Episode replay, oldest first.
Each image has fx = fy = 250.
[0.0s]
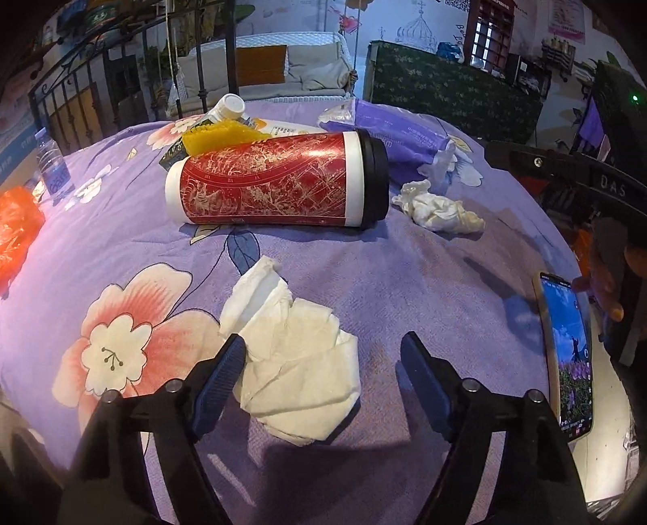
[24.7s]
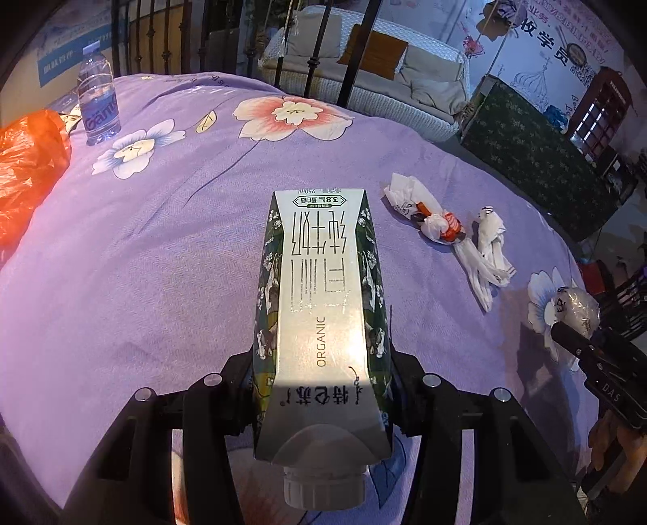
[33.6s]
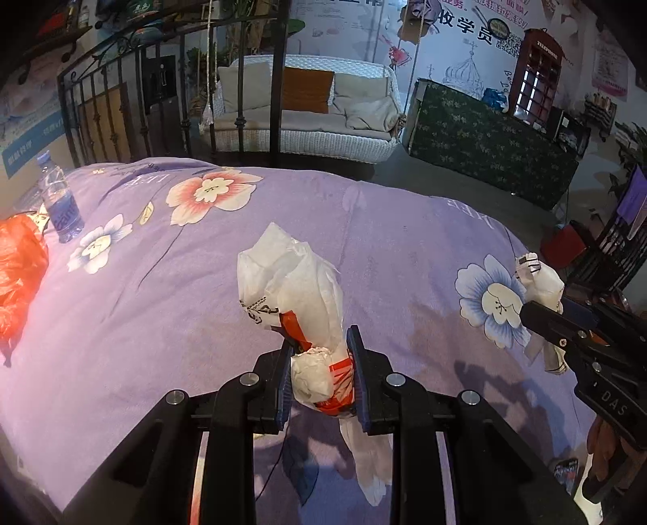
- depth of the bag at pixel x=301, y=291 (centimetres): 10.3
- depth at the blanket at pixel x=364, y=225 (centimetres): 31.7
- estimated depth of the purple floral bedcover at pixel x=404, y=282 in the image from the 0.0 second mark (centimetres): 17.1
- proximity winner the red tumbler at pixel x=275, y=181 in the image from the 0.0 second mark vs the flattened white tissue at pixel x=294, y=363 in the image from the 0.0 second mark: flattened white tissue
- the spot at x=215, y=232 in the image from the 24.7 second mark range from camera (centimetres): 17.7
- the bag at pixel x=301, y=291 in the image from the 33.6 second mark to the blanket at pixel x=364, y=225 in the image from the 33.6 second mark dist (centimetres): 23.2
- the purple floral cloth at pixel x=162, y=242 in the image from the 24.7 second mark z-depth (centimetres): 16.2
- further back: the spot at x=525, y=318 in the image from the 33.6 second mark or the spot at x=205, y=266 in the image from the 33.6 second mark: spot at x=205, y=266 in the image from the 33.6 second mark
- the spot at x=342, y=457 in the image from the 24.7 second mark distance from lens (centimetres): 6.2
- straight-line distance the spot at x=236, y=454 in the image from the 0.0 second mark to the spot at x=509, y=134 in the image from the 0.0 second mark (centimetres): 298.7
